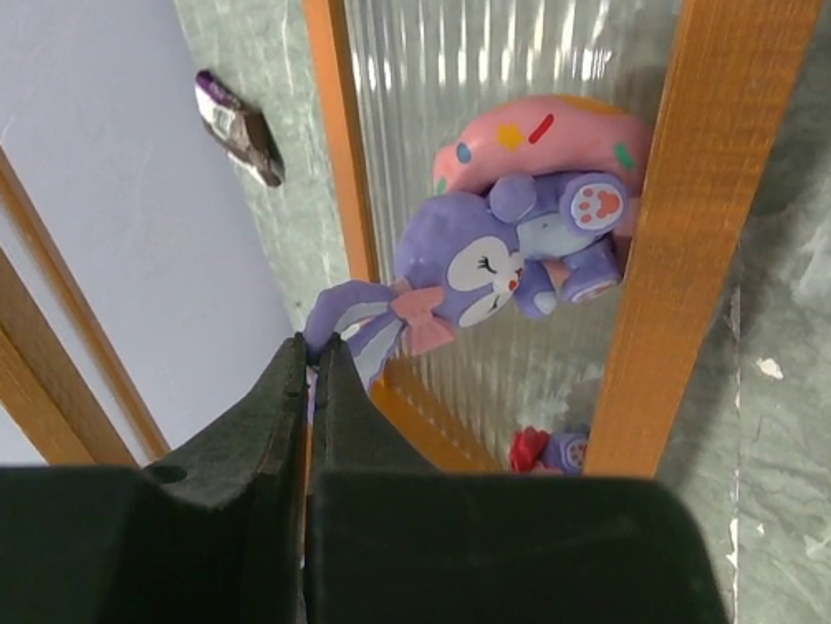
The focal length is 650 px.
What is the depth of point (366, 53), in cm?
26.1
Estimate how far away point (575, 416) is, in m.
0.26
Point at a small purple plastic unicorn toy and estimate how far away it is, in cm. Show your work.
Pixel: (470, 252)
Opposite edges: (304, 330), (629, 200)
Apparent size = √((629 - 304)² + (330 - 200)²) = 350 px
Real size ≈ 7.8 cm
Distance = focal length × real size / apparent size = 650 × 7.8 / 350 = 14.5 cm
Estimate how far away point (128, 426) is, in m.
0.31
